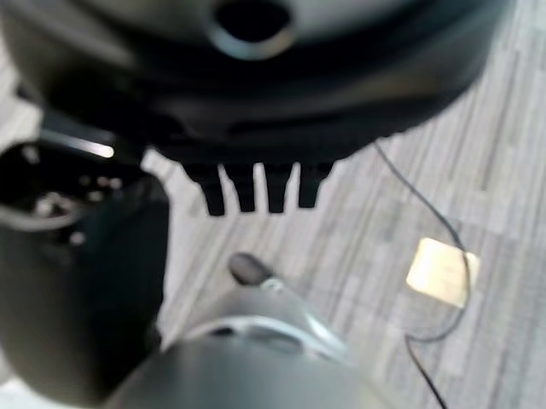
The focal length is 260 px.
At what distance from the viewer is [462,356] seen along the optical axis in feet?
1.693

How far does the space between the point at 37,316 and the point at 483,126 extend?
82.7 centimetres

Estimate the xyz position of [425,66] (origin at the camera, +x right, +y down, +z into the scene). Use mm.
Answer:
(30, -29, 51)

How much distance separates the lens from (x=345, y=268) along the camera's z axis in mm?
590

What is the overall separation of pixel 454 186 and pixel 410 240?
0.166 metres

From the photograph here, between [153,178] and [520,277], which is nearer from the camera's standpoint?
[153,178]

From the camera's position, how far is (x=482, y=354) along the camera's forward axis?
1.675ft

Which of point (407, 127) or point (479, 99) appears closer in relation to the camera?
point (407, 127)

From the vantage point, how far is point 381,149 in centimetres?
64.5

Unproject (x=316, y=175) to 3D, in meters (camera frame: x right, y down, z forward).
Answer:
(0.020, -0.017, 0.120)

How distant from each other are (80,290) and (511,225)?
2.481 ft

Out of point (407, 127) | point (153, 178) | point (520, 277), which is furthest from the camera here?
point (520, 277)

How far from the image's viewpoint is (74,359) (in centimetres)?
8.9

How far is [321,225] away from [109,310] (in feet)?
1.855

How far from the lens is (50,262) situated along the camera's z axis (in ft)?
0.215

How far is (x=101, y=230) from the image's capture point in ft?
0.251

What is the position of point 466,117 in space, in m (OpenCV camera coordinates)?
(0.474, -0.235, 0.632)

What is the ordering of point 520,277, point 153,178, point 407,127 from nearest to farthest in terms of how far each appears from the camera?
point 407,127 → point 153,178 → point 520,277

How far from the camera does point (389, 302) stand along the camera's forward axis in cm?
56.1

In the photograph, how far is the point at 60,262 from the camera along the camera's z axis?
0.215 ft

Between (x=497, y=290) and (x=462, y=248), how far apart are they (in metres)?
0.104

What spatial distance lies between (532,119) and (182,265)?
0.919 m

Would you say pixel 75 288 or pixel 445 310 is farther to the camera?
pixel 445 310
